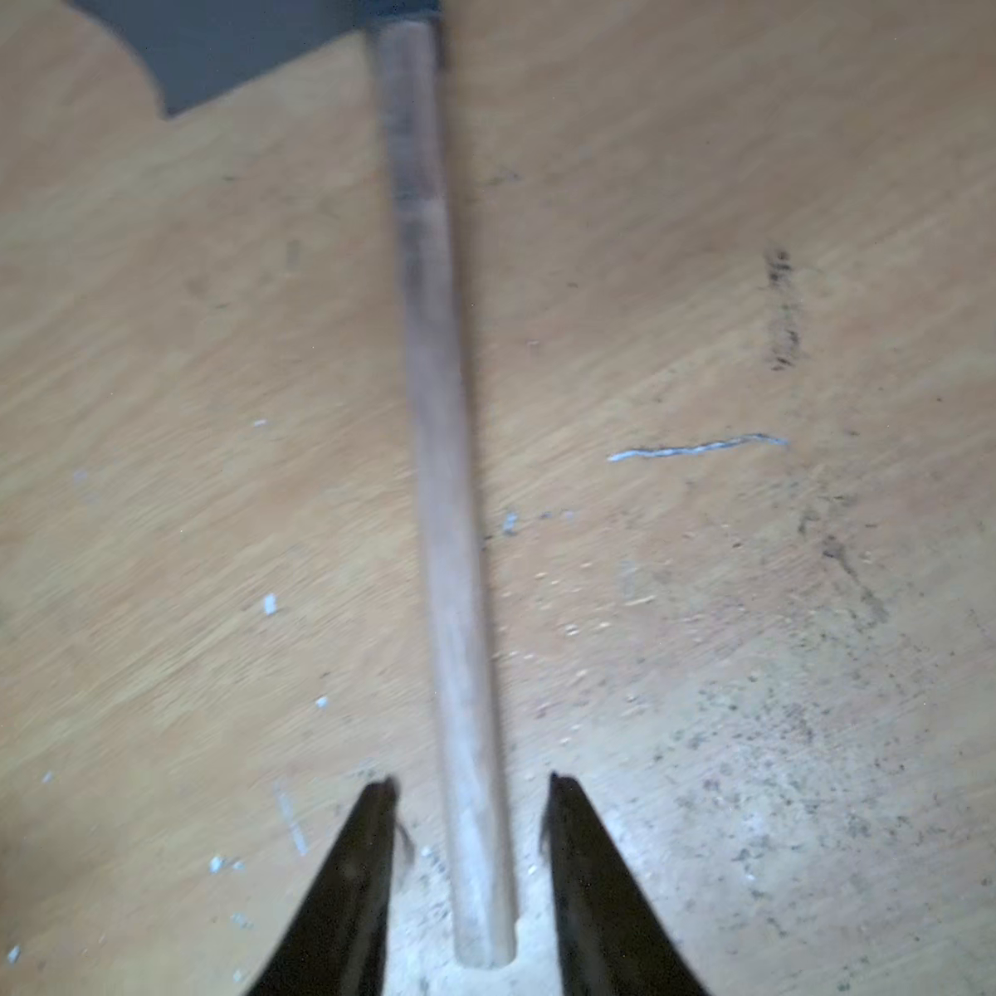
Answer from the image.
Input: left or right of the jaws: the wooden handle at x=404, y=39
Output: Left.
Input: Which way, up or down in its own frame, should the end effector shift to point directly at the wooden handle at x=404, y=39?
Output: Up.
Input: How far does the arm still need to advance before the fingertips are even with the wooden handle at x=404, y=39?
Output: Around 18.6 cm.
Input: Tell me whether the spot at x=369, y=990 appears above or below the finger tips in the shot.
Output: Below.
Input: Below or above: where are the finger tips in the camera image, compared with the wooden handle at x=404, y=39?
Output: Below.
